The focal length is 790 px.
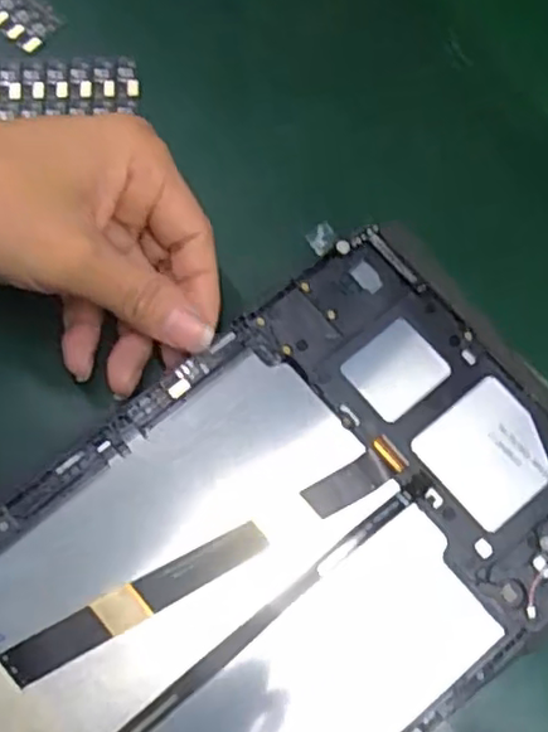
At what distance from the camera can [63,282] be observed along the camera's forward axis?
268 millimetres

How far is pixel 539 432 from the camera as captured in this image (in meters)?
0.277

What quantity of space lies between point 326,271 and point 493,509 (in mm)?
105

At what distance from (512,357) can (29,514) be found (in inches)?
7.15

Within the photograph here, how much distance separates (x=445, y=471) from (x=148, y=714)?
128 millimetres

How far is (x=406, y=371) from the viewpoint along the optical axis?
0.937 ft

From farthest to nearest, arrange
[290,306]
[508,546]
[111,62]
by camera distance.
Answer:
1. [111,62]
2. [290,306]
3. [508,546]

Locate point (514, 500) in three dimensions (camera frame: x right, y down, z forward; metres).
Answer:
(0.084, 0.048, 0.268)

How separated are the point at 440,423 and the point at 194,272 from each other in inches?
4.11

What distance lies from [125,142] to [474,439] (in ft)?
0.510

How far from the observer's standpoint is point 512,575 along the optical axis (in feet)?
0.849

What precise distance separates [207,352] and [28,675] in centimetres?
12.6

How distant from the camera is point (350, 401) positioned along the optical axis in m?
0.281

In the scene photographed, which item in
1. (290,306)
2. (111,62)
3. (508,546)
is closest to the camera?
(508,546)

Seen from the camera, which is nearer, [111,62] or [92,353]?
[92,353]

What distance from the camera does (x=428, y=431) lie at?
0.907 ft

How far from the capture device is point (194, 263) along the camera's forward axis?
0.961ft

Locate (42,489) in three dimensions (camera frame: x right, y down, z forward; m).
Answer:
(-0.080, 0.044, 0.270)

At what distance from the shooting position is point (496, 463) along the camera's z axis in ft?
0.893

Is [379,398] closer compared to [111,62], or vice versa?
[379,398]

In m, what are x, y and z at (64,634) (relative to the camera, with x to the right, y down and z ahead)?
(-0.069, 0.090, 0.253)

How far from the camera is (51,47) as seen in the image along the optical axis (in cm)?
36.1
